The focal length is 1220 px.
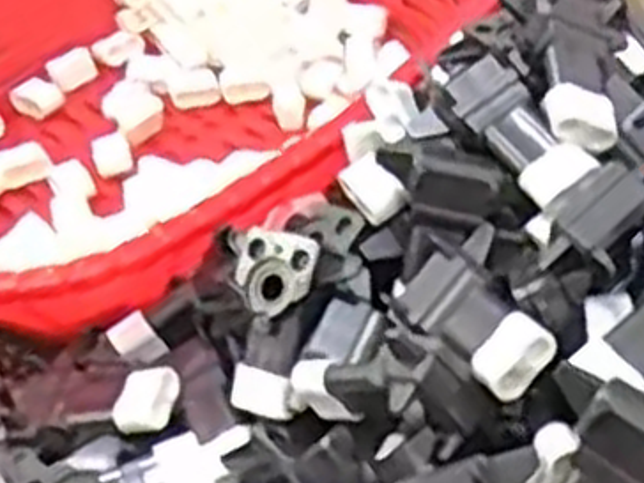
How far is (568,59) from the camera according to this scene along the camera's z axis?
448mm

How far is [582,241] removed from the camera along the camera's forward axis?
389mm

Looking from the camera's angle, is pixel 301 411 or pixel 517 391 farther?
pixel 301 411

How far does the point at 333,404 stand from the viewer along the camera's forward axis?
0.423 metres

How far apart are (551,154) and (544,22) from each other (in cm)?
5.2

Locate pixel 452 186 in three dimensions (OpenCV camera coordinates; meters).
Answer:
(0.046, -0.019, 0.428)

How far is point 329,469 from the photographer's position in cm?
42.1

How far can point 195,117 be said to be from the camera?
65.0 centimetres

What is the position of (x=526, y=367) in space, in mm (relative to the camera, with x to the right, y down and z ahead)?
(65, 40, 383)

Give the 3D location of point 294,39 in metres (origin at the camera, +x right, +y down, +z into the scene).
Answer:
(-0.015, -0.110, 0.672)

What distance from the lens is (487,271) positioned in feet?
1.398

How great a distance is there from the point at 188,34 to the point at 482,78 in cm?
28.1

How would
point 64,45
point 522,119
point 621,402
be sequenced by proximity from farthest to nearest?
point 64,45, point 522,119, point 621,402

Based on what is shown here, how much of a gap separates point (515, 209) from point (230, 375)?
125mm

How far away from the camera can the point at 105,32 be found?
2.264 feet

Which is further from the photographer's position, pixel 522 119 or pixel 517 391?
pixel 522 119

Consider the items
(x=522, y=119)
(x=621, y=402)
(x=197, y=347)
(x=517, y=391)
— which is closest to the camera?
(x=621, y=402)

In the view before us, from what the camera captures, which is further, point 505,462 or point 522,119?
point 522,119

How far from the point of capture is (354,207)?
46.0cm

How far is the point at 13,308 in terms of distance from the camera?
1.527 feet

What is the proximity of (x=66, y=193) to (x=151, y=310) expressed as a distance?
0.437 ft

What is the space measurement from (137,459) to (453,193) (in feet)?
0.490

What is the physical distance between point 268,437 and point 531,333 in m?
0.111
